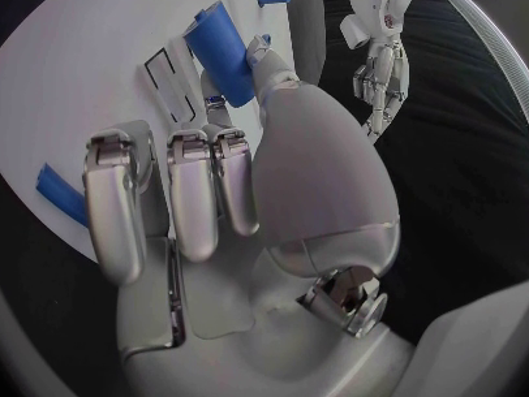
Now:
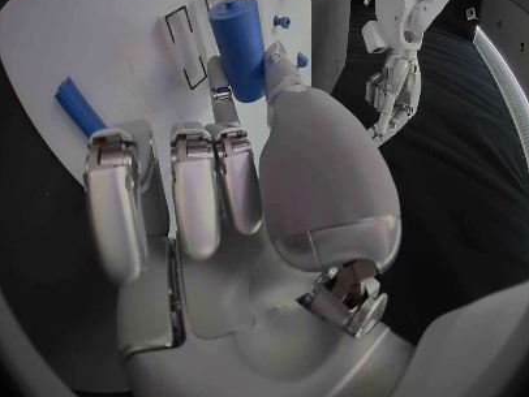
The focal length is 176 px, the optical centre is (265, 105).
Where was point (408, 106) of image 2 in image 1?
[398, 92]
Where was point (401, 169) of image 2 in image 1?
[396, 143]
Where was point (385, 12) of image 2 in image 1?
[361, 3]
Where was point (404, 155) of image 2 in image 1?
[396, 129]
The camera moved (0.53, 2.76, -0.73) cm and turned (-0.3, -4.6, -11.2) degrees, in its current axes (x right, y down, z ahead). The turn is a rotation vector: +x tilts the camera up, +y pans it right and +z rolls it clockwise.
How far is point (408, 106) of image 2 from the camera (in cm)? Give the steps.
Same point in image 1: (398, 92)
Lens distortion: too large to triangulate
Depth ≈ 28.1 cm
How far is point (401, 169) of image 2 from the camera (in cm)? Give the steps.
Same point in image 1: (396, 143)
Lens distortion: too large to triangulate
Depth ≈ 69.2 cm
